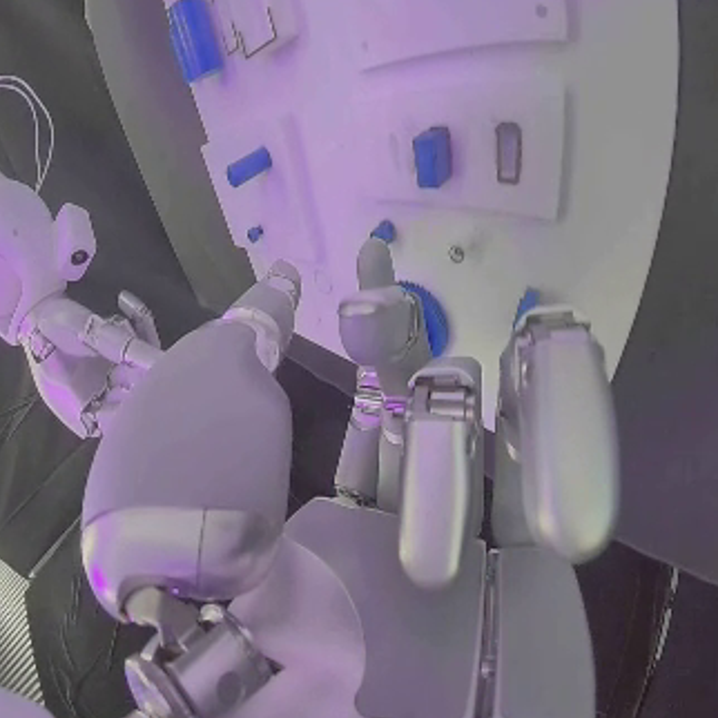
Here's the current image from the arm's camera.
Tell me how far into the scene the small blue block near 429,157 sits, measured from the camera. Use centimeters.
Around 13.2 cm.

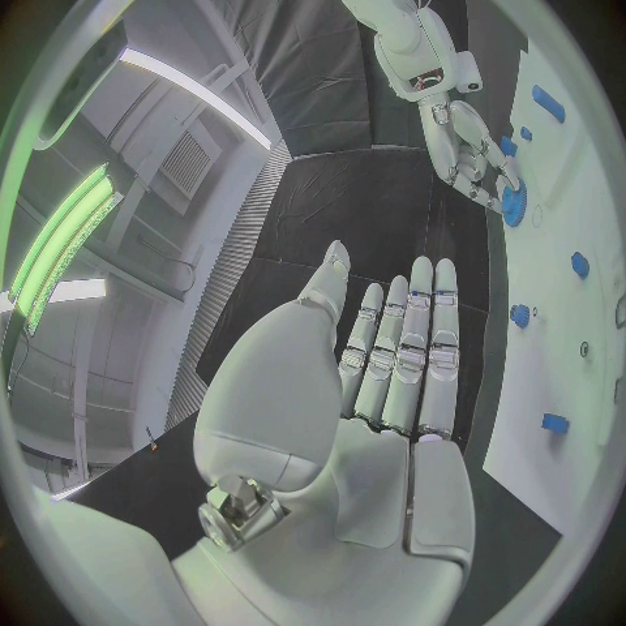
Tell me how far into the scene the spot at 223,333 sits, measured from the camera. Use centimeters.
Around 103.0 cm.

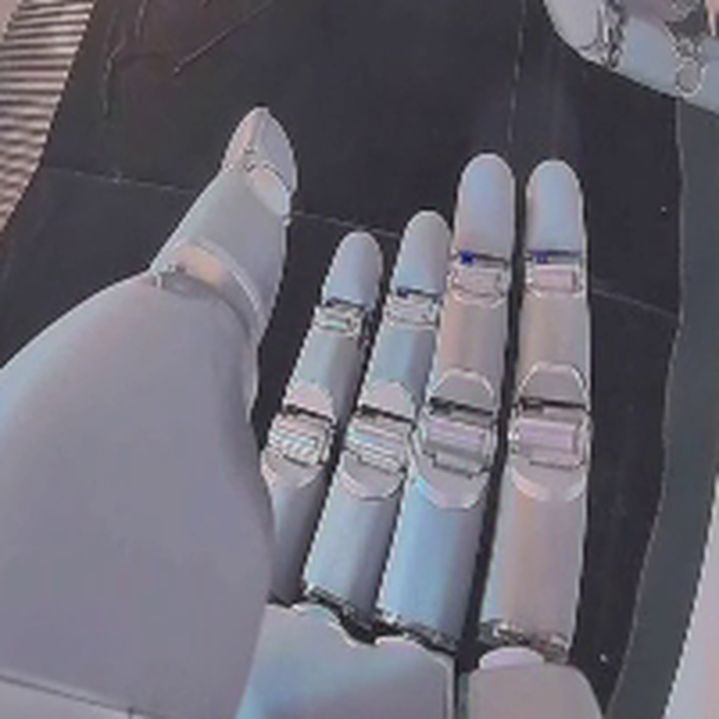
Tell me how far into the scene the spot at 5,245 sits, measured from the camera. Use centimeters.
Around 92.1 cm.

